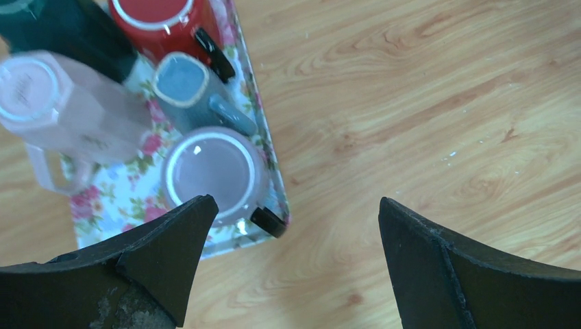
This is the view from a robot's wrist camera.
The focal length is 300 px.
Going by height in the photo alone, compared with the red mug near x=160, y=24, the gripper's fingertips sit lower.
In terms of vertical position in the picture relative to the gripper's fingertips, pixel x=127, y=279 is further down.
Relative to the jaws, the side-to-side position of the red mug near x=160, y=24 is 4 inches to the left.
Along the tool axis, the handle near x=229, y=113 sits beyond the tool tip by 5 inches.
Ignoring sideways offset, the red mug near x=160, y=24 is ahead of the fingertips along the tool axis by 7 inches.
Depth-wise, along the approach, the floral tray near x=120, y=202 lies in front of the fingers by 3 inches.
